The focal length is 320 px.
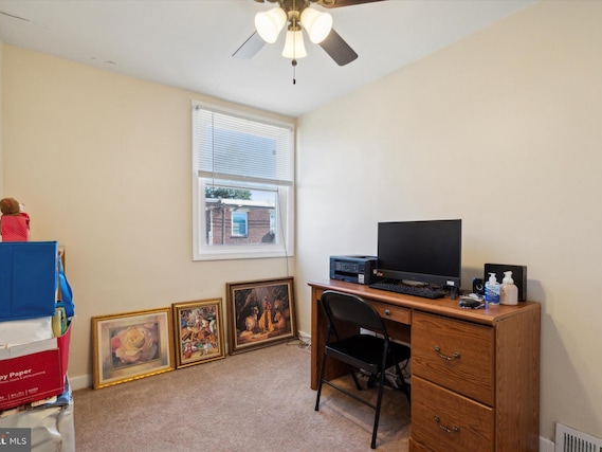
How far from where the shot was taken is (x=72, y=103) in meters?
2.40

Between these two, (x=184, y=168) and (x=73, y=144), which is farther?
(x=184, y=168)

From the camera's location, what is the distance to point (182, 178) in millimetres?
2911

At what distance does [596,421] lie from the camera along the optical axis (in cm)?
161

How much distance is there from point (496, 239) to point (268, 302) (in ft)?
7.21

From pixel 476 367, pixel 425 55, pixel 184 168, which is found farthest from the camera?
pixel 184 168

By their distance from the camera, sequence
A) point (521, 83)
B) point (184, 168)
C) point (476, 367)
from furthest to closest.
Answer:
point (184, 168), point (521, 83), point (476, 367)

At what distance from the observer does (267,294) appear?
3.36 metres

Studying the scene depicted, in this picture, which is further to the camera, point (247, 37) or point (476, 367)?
point (247, 37)

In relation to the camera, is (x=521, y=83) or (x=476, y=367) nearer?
(x=476, y=367)

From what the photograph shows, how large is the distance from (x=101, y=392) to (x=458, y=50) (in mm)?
3546

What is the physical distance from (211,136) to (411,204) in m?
1.97

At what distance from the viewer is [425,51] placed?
2282 millimetres

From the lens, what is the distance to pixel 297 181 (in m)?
3.58

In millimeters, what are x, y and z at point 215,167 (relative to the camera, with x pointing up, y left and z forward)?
(572, 843, 3103)

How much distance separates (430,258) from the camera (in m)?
2.01

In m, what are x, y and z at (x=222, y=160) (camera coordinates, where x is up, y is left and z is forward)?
(0.65, 0.78, 3.15)

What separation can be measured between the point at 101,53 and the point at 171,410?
257 centimetres

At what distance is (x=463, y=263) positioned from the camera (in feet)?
7.03

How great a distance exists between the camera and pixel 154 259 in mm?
2770

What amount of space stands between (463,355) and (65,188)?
9.35 feet

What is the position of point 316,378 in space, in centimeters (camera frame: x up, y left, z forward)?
(-116, -12, 241)

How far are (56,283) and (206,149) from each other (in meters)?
2.09
